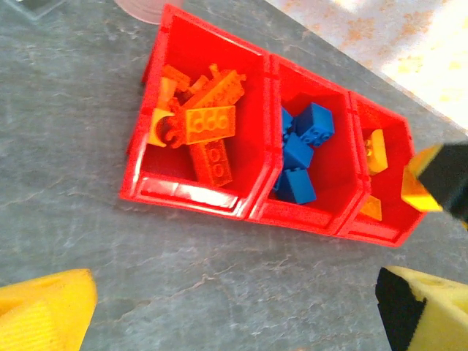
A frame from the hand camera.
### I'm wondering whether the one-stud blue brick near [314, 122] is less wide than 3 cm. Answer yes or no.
no

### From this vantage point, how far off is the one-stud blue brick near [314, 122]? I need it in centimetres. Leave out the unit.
34.1

